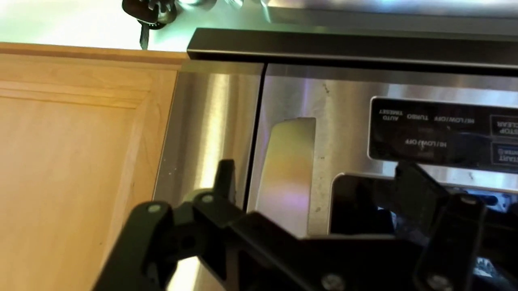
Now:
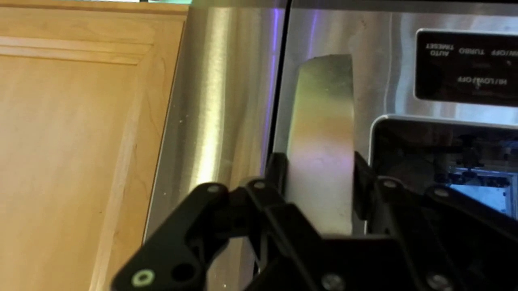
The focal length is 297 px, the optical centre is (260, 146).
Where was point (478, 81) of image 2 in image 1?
[422, 143]
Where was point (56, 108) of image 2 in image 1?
[62, 147]
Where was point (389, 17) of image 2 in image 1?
[348, 85]
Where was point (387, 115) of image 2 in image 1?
[344, 172]
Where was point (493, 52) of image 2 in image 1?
[435, 118]
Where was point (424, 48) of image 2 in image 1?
[378, 113]
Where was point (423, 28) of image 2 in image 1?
[377, 96]
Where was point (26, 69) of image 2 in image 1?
[35, 110]
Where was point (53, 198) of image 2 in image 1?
[57, 231]
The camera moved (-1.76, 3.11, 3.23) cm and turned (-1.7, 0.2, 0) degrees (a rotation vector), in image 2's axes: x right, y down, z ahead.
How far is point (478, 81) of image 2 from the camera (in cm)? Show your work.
In image 1: (422, 143)
Lens distortion: small
Corrected for the turn = (422, 143) rotated by (1.7, -0.2, 0) degrees = (421, 134)
Disparity in x = 421 − 478 = -57 px
Pixels from centre = 421 − 260 = 161 px
Depth = (focal length × move right − pixels from centre × move ahead) / disparity = (297 × (-1.76) − 161 × 3.23) / (-57) = (-522.72 − 520.03) / (-57) = -1042.75 / (-57) = 18.3 cm
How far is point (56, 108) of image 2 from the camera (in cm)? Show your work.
In image 1: (62, 147)
Lens distortion: small
Corrected for the turn = (62, 147) rotated by (1.7, -0.2, 0) degrees = (60, 138)
Disparity in y = 138 − 108 = 30 px
Pixels from centre = 138 − 146 = -8 px
Depth = (focal length × move down − pixels from centre × move ahead) / disparity = (297 × 3.11 − (-8) × 3.23) / 30 = (923.67 − (-25.84)) / 30 = 949.51 / 30 = 31.7 cm
